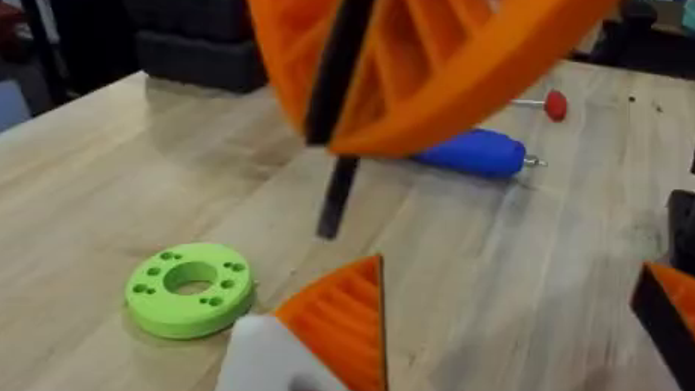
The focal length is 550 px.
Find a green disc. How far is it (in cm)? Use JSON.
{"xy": [191, 285], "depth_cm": 42.3}
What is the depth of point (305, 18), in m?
0.101
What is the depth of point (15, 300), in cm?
40.4
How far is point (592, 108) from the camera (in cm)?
75.2
